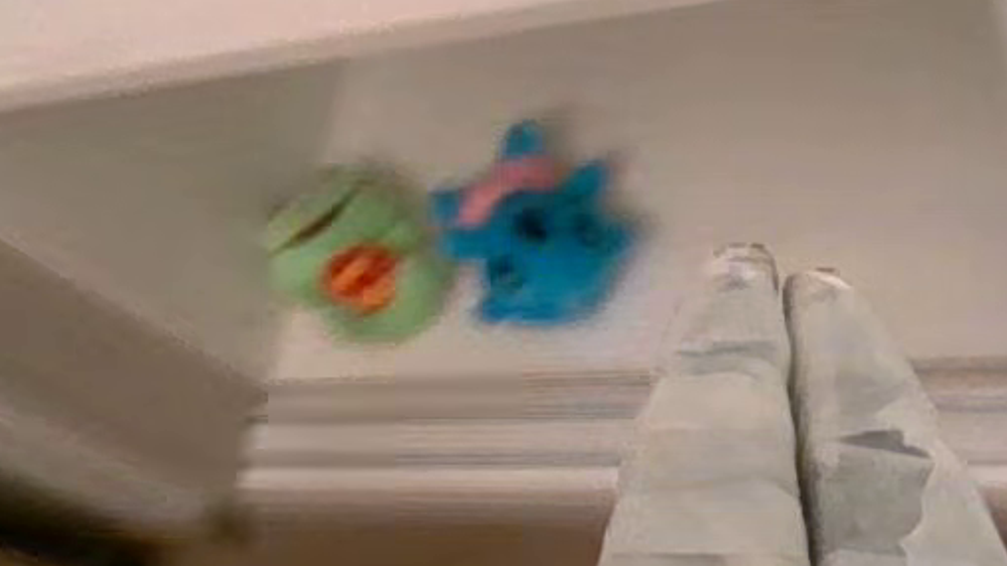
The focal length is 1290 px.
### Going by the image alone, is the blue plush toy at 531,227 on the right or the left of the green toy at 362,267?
right

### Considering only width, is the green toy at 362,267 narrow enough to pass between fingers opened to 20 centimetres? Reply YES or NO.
YES

